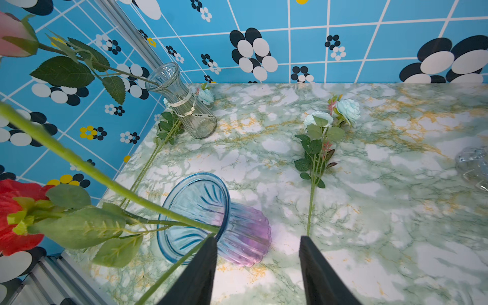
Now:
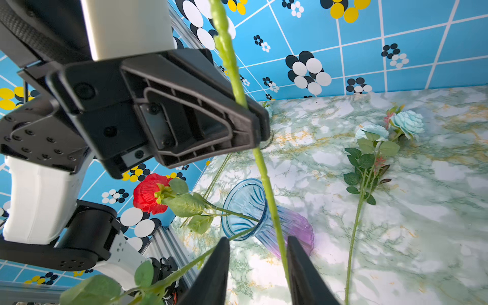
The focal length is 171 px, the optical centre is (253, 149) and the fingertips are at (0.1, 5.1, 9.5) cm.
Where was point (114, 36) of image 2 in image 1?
out of view
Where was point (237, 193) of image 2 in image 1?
[181, 193]
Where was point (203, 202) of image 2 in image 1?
[123, 216]
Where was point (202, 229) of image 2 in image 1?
[124, 259]
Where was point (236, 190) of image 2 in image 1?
[179, 190]
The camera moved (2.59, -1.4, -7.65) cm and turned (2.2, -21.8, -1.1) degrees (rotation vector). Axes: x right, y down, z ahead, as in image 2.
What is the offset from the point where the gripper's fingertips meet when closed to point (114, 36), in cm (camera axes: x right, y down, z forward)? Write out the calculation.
Same point in image 1: out of view, so can't triangulate
Depth by eye ≈ 10.5 cm
Right of the camera ≈ -8.6 cm
Down from the camera ≈ -6.5 cm
Offset = (right, down, depth) - fingertips = (-8.6, -6.5, 10.5) - (0.1, 5.1, 9.5) = (-8.7, -11.6, 1.0) cm
If I closed now, would that point be between the fingertips? no
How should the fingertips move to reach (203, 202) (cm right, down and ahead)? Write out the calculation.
Same point in image 1: (123, 216)
Lens distortion: small
With the camera's turn undone = (123, 216) rotated by (-2.2, 21.8, 1.1) degrees = (204, 210)
Shift in y = 210 - 202 = 8 px, too small to triangulate
Depth by eye ≈ 29.9 cm
Right of the camera ≈ -8.7 cm
Down from the camera ≈ 8.7 cm
Offset = (right, down, depth) - fingertips = (-8.7, 8.7, 29.9) - (0.1, 5.1, 9.5) = (-8.8, 3.6, 20.4) cm
If I closed now, would that point be between the fingertips? no
